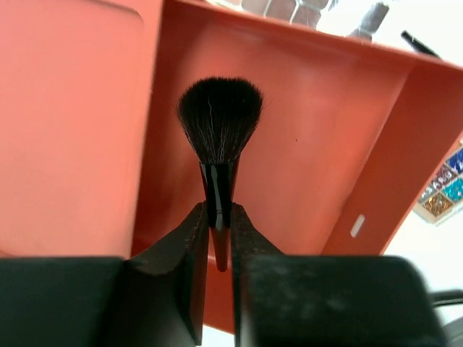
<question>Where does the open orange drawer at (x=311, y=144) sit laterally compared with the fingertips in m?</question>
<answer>right 0.058m</answer>
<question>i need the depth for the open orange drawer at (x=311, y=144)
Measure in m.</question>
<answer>0.185m</answer>
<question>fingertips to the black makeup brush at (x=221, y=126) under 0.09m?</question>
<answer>yep</answer>
